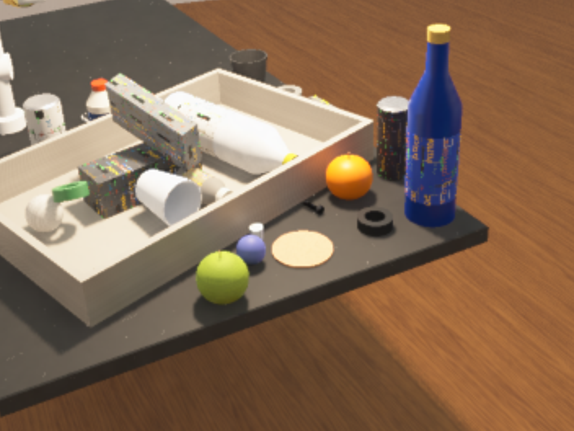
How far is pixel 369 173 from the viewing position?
1.247 metres

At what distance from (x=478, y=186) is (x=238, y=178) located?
1304 mm

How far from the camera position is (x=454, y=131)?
1.121m

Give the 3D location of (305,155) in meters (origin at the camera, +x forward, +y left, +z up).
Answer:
(1.250, -0.030, 0.096)

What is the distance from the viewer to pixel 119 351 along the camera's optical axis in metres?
0.990

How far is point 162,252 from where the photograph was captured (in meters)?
1.079

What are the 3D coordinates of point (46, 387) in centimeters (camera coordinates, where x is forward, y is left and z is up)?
(95.1, 29.4, -21.0)

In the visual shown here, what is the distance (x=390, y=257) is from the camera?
3.742 ft

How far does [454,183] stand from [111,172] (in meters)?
0.533

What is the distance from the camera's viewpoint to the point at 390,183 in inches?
51.72

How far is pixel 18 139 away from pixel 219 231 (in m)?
0.594

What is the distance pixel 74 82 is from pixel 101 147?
16.12 inches

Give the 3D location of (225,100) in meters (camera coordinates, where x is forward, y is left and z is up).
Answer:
(1.591, 0.126, 0.238)

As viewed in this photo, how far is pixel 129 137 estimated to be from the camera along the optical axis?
146.1 cm

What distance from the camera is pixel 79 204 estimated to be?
4.227 feet

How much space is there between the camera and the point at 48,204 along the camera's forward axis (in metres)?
1.190
